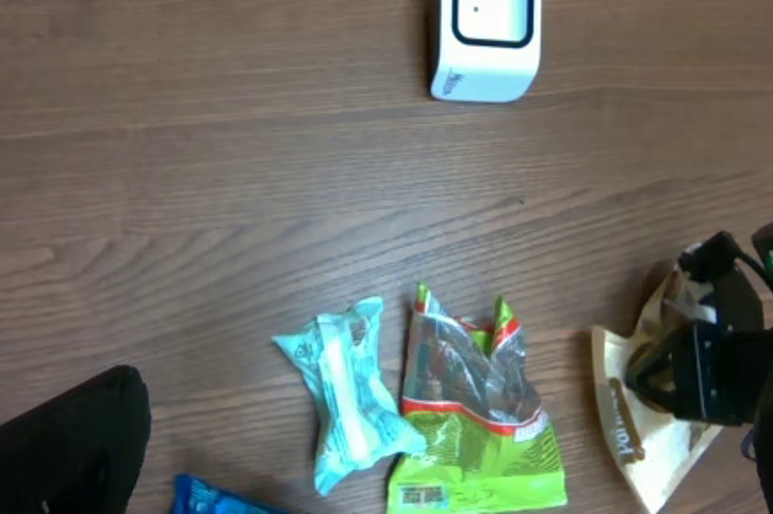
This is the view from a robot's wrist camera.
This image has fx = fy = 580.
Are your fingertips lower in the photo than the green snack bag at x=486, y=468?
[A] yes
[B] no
[B]

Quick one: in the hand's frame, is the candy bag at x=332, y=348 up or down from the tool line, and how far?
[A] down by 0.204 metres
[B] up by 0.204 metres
[A]

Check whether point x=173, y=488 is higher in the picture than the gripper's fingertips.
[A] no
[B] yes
[A]

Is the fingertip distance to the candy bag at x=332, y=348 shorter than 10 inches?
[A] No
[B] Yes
[A]

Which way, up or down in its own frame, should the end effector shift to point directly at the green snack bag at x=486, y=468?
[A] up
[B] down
[B]

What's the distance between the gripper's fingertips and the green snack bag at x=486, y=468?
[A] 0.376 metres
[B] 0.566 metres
[A]

